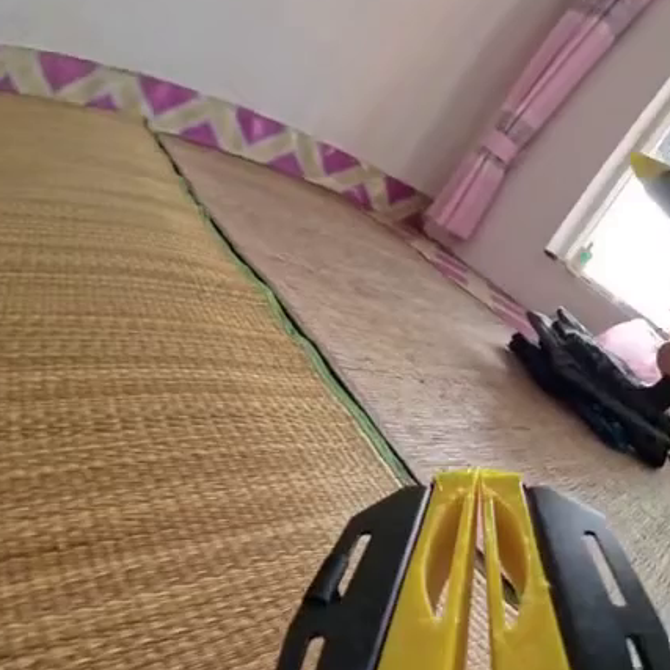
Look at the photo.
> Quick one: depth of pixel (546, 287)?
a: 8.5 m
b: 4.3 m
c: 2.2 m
c
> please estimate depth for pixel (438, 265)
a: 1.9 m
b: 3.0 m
a
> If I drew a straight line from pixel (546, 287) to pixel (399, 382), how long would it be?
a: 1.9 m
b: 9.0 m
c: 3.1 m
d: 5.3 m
a
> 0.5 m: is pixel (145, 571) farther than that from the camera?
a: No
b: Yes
a
